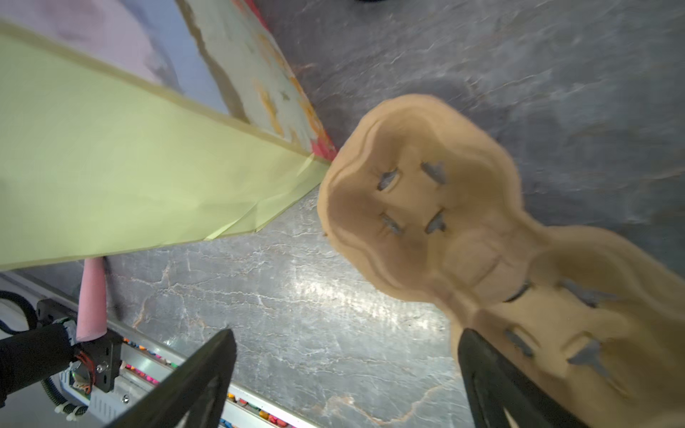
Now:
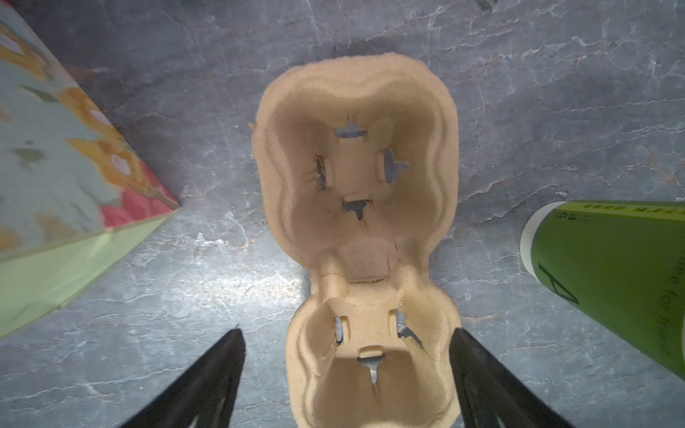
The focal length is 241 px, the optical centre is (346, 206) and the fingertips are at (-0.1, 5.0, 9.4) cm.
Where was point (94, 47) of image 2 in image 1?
[308, 51]
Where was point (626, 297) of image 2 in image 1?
out of view
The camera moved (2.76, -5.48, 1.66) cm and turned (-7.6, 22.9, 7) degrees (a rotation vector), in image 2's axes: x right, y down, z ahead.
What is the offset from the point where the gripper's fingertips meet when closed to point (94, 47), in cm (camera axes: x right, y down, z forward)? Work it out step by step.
Same point in image 1: (308, 51)
Lens distortion: small, but non-square pixels can throw off triangulation
Depth ≈ 14.9 cm
Right of the camera ≈ -15.7 cm
Down from the camera ≈ -9.2 cm
Offset = (right, down, depth) − fingertips = (-15.7, -9.2, 14.9) − (-0.1, 5.0, 9.4) = (-15.6, -14.2, 5.5) cm
If I closed now, would that point be between the fingertips? no
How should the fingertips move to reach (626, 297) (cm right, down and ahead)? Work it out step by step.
Same point in image 1: out of view, so can't triangulate
Depth ≈ 11.3 cm
Right of the camera ≈ 13.2 cm
Down from the camera ≈ 4.1 cm
Offset = (right, down, depth) − fingertips = (13.2, 4.1, 11.3) − (-0.1, 5.0, 9.4) = (13.3, -0.9, 1.9) cm
If I closed now, would that point be between the fingertips? no
